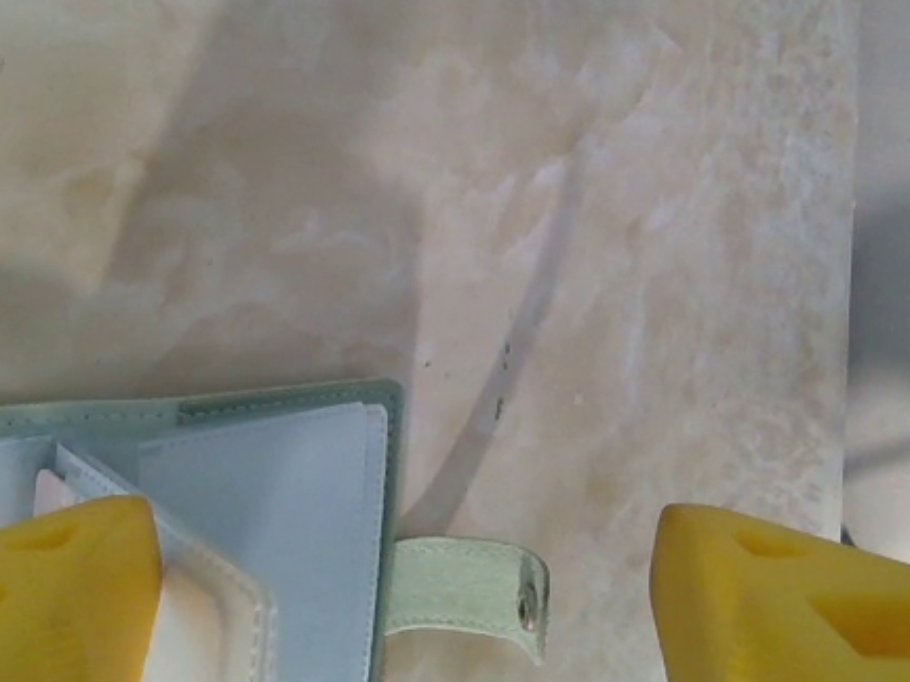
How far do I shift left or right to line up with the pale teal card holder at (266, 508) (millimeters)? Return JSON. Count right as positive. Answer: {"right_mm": -26}
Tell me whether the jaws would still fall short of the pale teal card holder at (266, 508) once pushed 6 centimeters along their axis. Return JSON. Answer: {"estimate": false}
